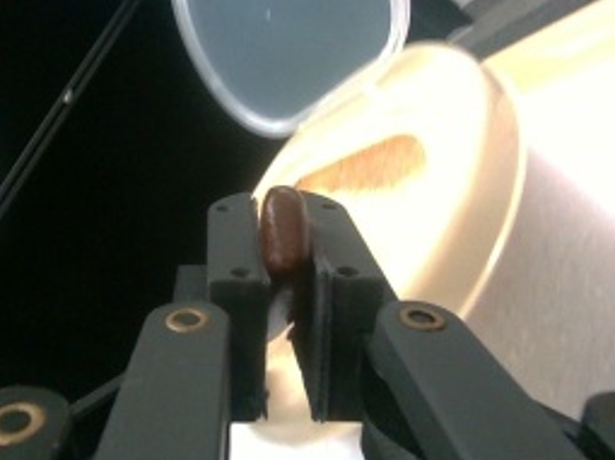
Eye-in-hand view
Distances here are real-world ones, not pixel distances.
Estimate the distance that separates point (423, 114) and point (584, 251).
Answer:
approx. 8.1 cm
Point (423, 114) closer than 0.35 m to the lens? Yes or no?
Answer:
yes
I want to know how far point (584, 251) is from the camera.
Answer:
approx. 21.9 cm
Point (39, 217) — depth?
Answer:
approx. 113.8 cm
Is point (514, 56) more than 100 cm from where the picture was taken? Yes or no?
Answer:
no
